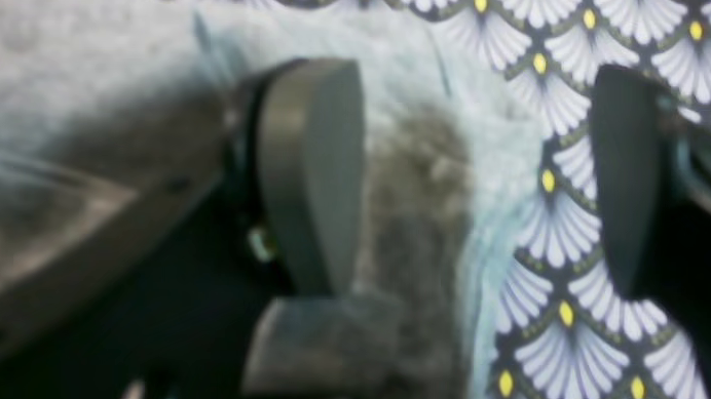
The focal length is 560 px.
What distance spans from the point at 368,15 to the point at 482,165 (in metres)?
0.050

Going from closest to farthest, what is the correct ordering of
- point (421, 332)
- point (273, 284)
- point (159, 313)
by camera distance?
1. point (159, 313)
2. point (273, 284)
3. point (421, 332)

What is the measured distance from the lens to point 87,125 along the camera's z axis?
126mm

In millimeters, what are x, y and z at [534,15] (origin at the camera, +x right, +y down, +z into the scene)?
(60, -61, 176)

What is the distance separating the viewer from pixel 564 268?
159 mm

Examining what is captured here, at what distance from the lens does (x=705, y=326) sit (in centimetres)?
7.5

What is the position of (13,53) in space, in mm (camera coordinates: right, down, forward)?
(-71, -32, 136)

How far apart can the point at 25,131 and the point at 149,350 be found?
0.236 ft

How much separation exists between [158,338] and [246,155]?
0.088ft

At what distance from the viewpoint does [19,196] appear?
0.126 meters

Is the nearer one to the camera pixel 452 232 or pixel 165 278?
pixel 165 278

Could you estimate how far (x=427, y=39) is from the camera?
0.487 feet

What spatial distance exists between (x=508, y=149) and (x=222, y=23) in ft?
0.243

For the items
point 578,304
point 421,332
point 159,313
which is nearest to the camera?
point 159,313

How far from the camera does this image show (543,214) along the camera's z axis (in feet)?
0.535

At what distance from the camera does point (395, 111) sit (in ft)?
0.444

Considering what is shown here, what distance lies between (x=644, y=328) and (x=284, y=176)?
0.123m

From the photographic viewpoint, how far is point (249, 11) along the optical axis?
0.137m

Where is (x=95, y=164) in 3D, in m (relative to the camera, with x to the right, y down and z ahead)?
(-0.051, -0.008, 0.126)

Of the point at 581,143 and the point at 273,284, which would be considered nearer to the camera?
the point at 273,284

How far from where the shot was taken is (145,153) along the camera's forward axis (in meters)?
0.125

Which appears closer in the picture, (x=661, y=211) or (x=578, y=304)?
(x=661, y=211)

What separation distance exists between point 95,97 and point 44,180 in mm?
18
